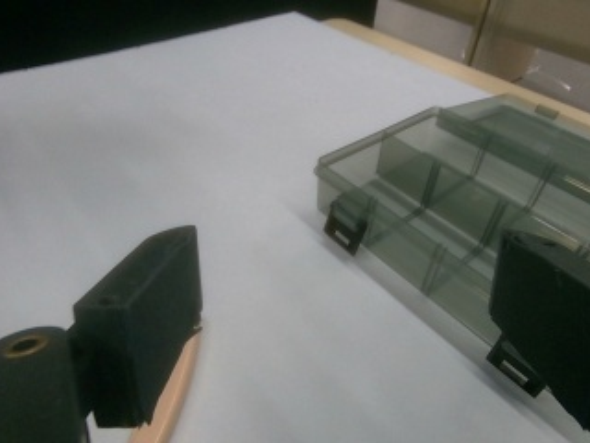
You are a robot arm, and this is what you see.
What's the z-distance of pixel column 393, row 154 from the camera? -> 0.28 m
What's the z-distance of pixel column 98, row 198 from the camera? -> 0.29 m
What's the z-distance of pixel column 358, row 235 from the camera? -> 0.24 m
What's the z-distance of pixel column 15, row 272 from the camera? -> 0.24 m
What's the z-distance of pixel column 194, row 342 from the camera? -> 0.20 m
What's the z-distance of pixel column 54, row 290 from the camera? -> 0.23 m
